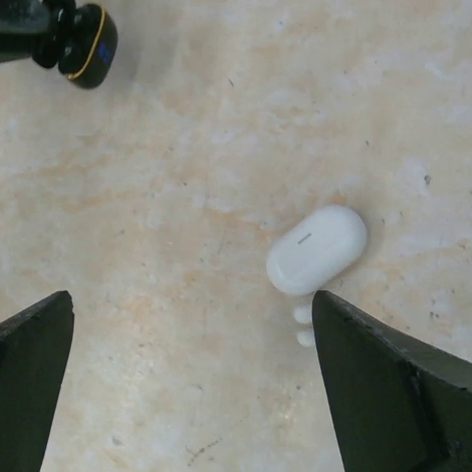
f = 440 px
the white charging case seen at (320, 247) aperture needed - 38 millimeters
length estimate for the white charging case seen at (320, 247) - 67 millimeters
